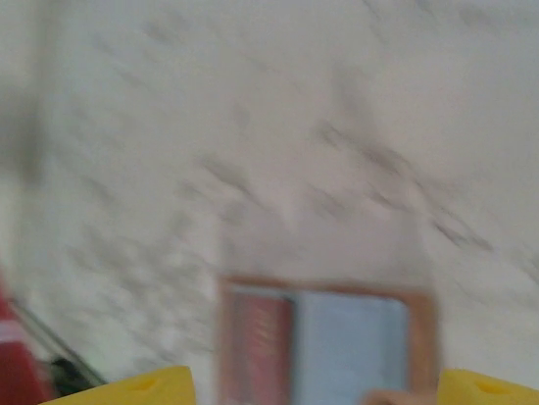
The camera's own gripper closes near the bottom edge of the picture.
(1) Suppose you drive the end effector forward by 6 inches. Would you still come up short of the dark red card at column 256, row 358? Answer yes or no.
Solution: no
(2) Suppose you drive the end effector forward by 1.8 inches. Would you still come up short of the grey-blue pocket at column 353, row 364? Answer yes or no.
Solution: yes
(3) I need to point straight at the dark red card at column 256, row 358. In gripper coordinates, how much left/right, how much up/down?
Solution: left by 3.8 centimeters; down by 10.1 centimeters
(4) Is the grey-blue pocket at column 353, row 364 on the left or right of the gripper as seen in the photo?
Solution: right
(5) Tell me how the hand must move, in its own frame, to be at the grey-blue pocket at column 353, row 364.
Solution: right by 1.9 centimeters; down by 7.2 centimeters; forward by 8.7 centimeters
